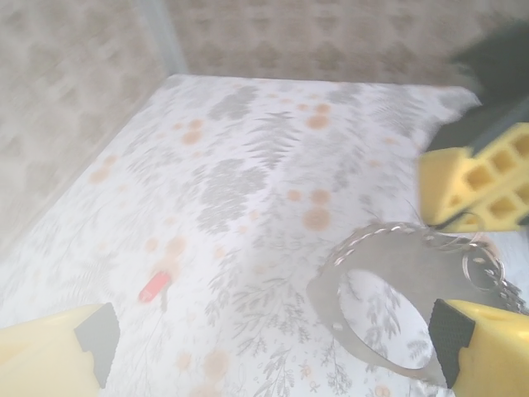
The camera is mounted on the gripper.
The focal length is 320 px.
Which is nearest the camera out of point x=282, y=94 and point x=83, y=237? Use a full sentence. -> Between point x=282, y=94 and point x=83, y=237, the lens is nearest to point x=83, y=237.
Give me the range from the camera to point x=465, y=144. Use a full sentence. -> In this image, the depth of point x=465, y=144 is roughly 14.8cm.
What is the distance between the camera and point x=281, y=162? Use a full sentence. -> The estimated depth of point x=281, y=162 from the camera is 53.4cm.
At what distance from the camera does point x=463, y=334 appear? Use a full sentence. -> The range from the camera to point x=463, y=334 is 7.9cm.
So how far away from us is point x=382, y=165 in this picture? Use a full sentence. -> The range from the camera to point x=382, y=165 is 49.6cm.
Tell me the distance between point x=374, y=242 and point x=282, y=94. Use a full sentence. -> distance from point x=374, y=242 to point x=282, y=94 is roughly 54.3cm
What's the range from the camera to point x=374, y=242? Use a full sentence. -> The distance from the camera to point x=374, y=242 comes out to 17.2cm.
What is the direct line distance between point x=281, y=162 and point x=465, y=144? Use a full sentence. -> Taking depth into account, point x=281, y=162 and point x=465, y=144 are 39.4cm apart.
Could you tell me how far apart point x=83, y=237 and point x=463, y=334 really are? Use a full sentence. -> In the real scene, point x=83, y=237 and point x=463, y=334 are separated by 53.5cm, point to point.
